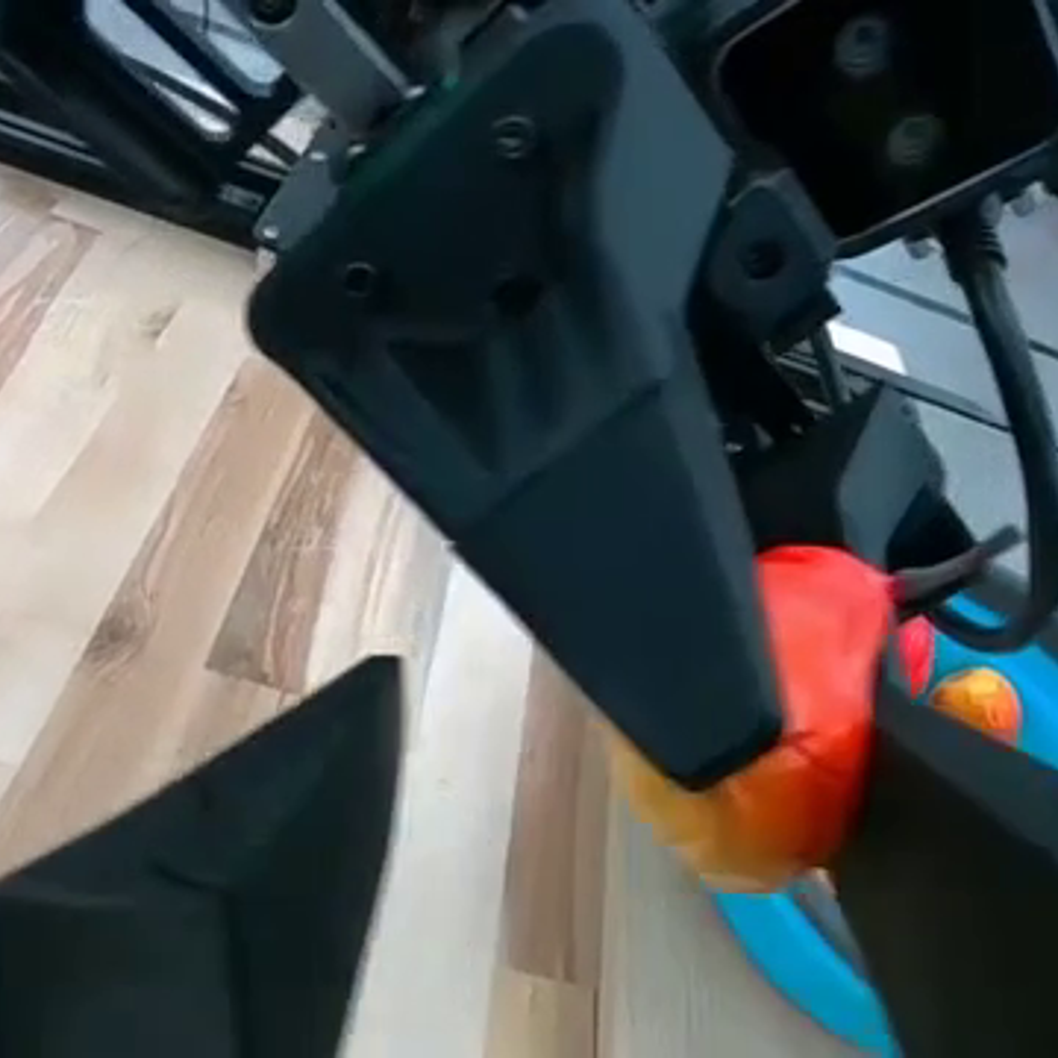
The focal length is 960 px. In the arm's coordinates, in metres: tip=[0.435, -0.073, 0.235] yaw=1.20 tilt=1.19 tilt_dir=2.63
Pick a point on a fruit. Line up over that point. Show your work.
Fruit: at (792, 721)
Spot straight below the gripper: (604, 697)
Offset right in the image: about 0.010 m
Offset up in the image: about -0.013 m
Image right, in the arm's axes = (cos(yaw), sin(yaw)) = (cos(1.20), sin(1.20)) = (0.362, 0.932)
Image up, in the arm's axes = (-sin(yaw), cos(yaw)) = (-0.932, 0.362)
Move = offset right * image right + offset up * image up = 0.010 * (0.362, 0.932) + (-0.013) * (-0.932, 0.362) = (0.016, 0.005) m
New position = tip + move = (0.435, -0.073) + (0.016, 0.005) = (0.451, -0.068) m
Distance to move = sqrt(0.016^2 + 0.005^2) = 0.017 m
Lined up already (within 0.02 m)? 0.017 < 0.02, so yes
